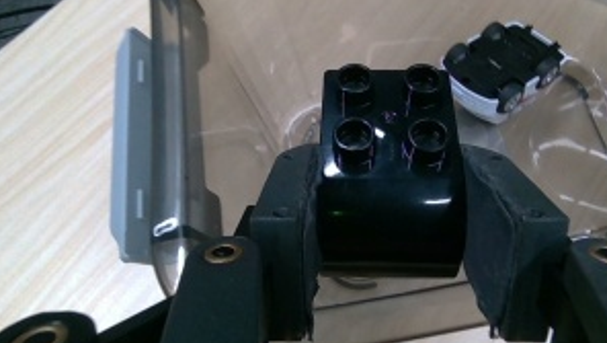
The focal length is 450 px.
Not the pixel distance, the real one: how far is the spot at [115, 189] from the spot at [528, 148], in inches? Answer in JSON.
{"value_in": 8.3}
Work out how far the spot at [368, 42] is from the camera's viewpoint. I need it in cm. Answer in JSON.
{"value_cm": 28.9}
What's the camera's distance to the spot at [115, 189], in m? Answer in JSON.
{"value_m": 0.150}
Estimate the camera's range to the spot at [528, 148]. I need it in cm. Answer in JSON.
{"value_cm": 24.2}
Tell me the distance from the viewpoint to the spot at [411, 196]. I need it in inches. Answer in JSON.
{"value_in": 3.7}
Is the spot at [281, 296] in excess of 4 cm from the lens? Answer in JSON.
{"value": true}
